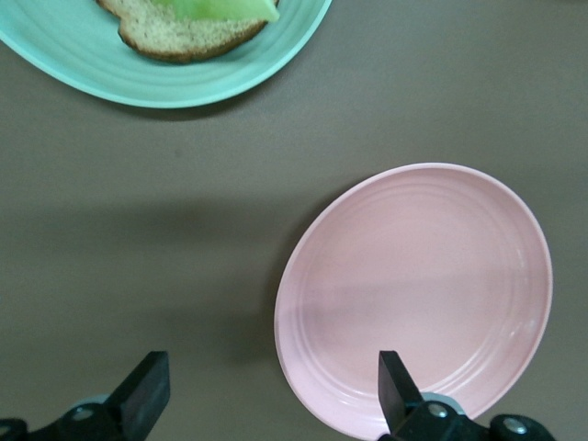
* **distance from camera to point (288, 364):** 22.4 cm
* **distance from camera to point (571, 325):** 29.0 cm
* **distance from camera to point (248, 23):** 18.9 cm
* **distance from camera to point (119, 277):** 22.2 cm
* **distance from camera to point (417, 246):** 25.0 cm
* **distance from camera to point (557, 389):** 29.9 cm
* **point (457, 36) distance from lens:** 23.1 cm
